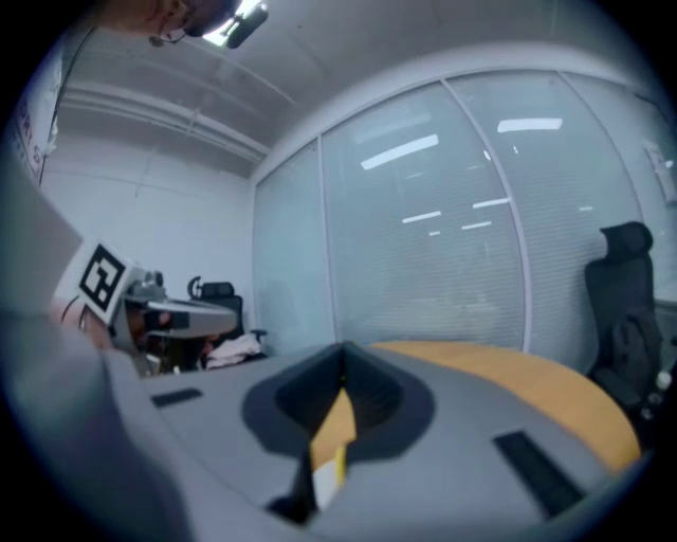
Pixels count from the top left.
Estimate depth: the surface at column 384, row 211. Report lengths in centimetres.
About 86.5cm.

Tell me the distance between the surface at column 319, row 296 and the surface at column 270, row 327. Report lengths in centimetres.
About 79.7cm.

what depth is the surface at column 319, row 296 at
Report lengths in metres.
About 1.115m.

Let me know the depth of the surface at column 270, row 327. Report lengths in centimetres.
About 148.9cm.

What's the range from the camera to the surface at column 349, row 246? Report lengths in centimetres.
About 99.0cm.

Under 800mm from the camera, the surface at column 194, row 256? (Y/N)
N.

